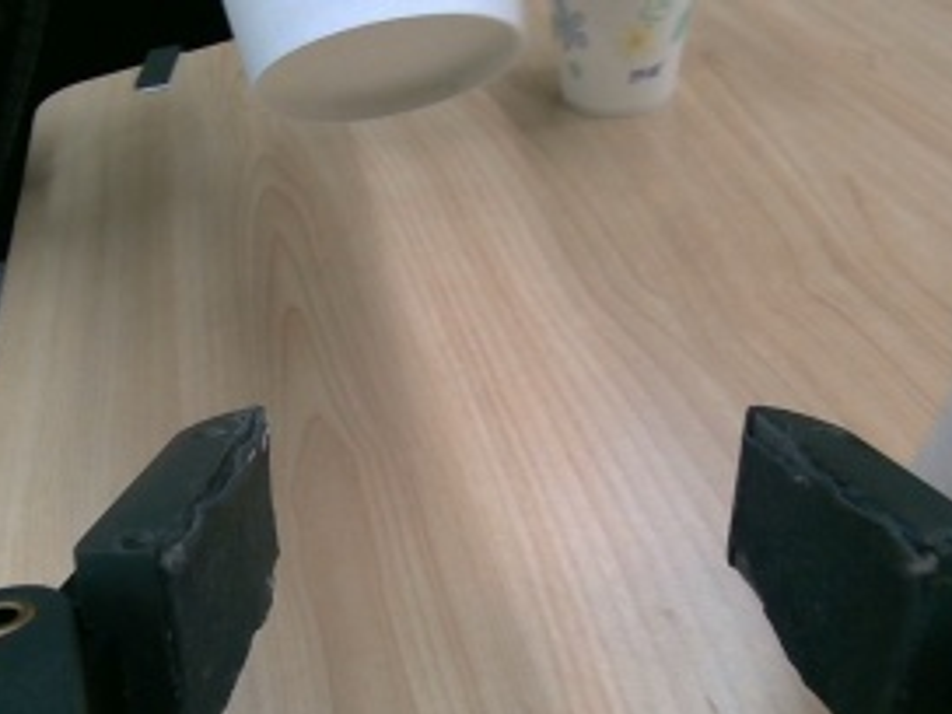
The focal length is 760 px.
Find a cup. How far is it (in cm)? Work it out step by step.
Position in the image: (621, 36)
Edges: (561, 57), (677, 57)
Apparent size = 677 - 561 = 116 px
True size ~ 5.0 cm
Distance from the camera = focal length * true size / apparent size = 760 * 5.0 / 116 = 32.8 cm
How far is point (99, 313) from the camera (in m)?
0.312
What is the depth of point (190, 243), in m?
0.334
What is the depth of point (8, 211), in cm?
38.2
